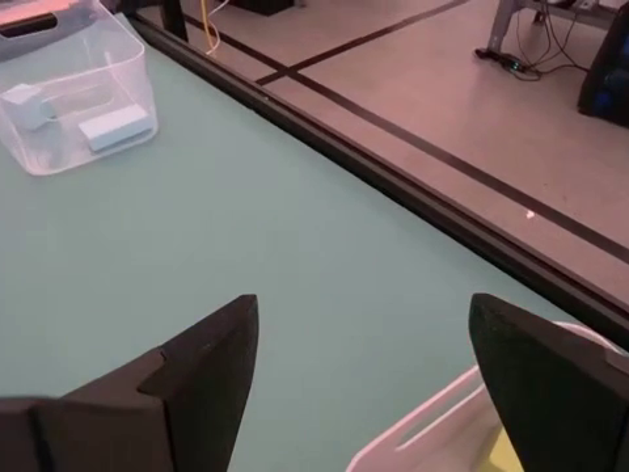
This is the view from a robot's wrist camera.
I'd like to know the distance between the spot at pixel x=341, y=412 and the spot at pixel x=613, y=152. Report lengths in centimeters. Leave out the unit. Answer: 210
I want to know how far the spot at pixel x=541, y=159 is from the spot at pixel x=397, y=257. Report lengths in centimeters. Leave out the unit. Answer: 176
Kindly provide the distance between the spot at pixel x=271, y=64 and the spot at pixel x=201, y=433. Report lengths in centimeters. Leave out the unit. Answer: 248
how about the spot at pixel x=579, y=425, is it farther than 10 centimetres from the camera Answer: No.
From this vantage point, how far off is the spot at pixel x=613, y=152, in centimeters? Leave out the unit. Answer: 182
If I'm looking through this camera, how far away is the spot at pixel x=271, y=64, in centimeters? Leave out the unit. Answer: 234
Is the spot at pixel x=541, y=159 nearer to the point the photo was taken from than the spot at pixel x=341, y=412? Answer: No.
